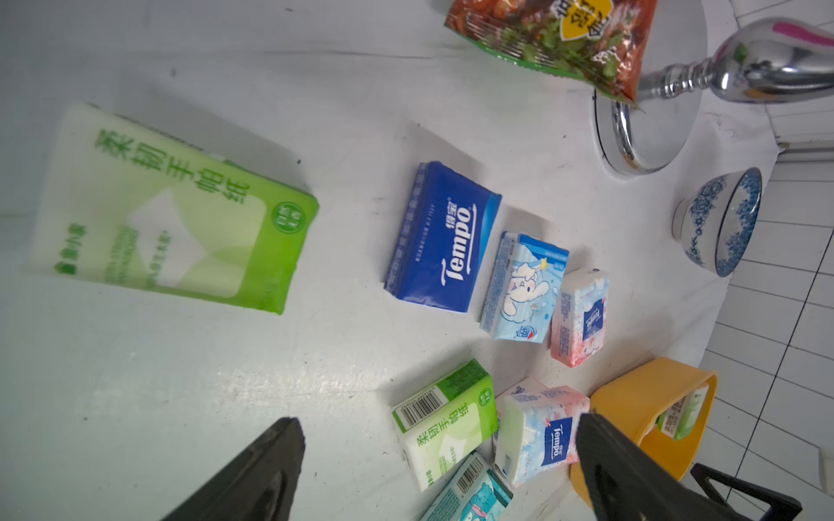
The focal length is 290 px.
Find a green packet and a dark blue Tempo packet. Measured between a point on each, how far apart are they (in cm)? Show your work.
Green packet: at (157, 218), depth: about 10.0 cm
Dark blue Tempo packet: at (453, 209), depth: about 16.2 cm
Gap across the image: about 10.7 cm
Depth gap = 16.2 - 10.0 = 6.2 cm
Distance = sqrt(gap across the image^2 + depth gap^2) = sqrt(10.7^2 + 6.2^2) = 12.4 cm
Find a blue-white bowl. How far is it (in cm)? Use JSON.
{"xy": [713, 221], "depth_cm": 31.1}
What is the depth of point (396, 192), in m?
0.17
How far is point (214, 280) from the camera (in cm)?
11.3
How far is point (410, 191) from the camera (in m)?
0.18
